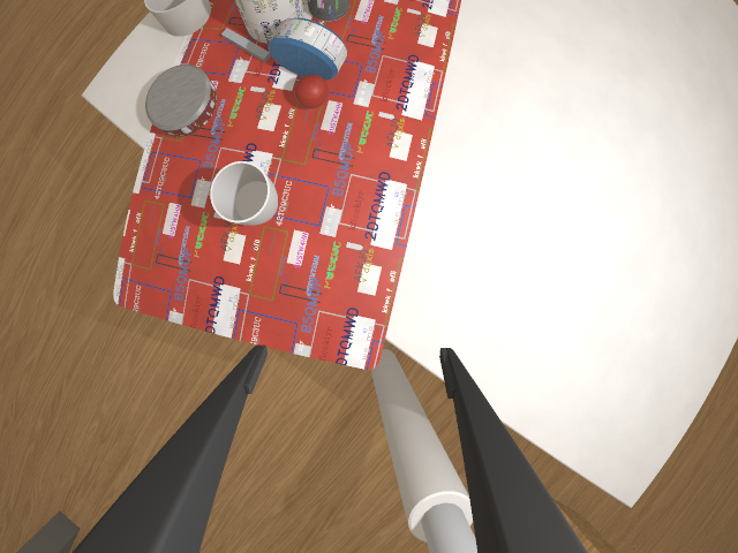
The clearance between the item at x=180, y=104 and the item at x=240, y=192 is 3.5 inches.
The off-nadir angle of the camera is 4°.
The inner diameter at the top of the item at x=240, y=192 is 2.2 inches.
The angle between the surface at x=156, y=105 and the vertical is 90°.
